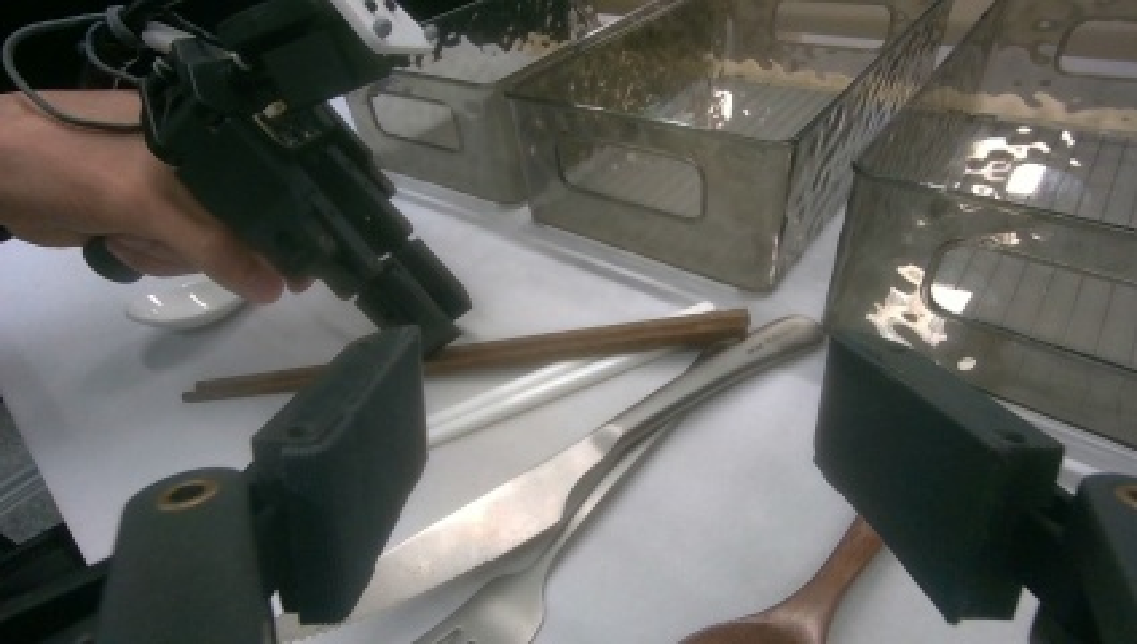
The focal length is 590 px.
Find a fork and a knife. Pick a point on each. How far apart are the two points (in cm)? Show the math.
Fork: pixel (500, 618), depth ≈ 17.5 cm
Knife: pixel (518, 511), depth ≈ 20.3 cm
Gap in the image plane ≈ 2.4 cm
Depth gap = 20.3 − 17.5 = 2.8 cm
Straight-line distance = √(gap in the image plane² + depth gap²) = √(2.4² + 2.8²) = 3.7 cm
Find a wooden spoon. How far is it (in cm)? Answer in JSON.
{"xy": [811, 607], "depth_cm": 15.7}
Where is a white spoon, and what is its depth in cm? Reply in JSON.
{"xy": [186, 307], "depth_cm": 30.6}
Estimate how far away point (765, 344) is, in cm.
24.0
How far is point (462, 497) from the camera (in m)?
0.212
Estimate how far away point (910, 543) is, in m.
0.079
